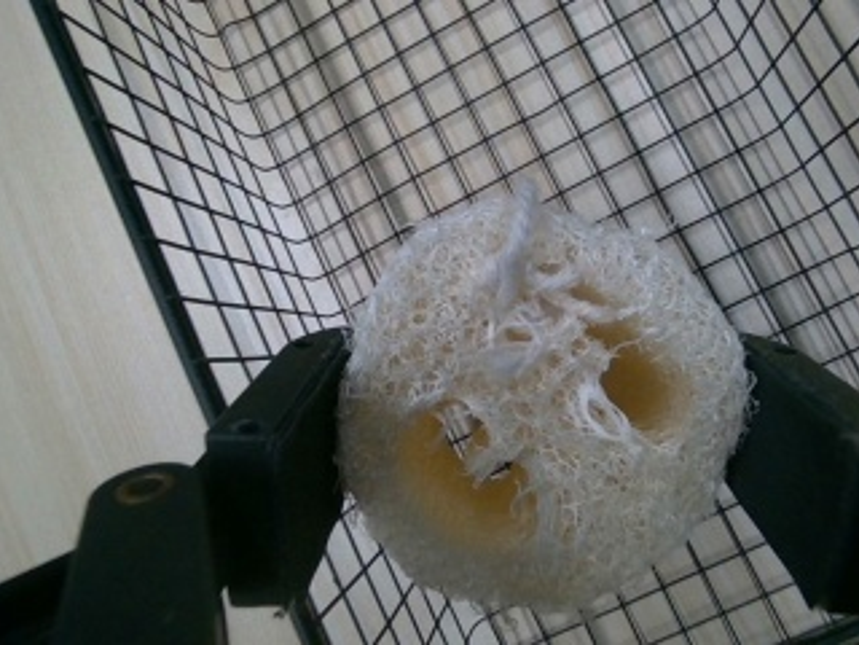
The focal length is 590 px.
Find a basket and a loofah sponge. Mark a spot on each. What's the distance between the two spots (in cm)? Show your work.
Basket: at (803, 138), depth ~ 16.8 cm
Loofah sponge: at (543, 404), depth ~ 7.3 cm
Offset in the image plane ~ 10.7 cm
Depth offset = 16.8 - 7.3 = 9.5 cm
Distance = sqrt(offset in the image plane**2 + depth offset**2) = sqrt(10.7**2 + 9.5**2) = 14.3 cm
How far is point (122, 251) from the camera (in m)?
0.200
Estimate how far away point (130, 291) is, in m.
0.199
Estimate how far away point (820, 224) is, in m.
0.167
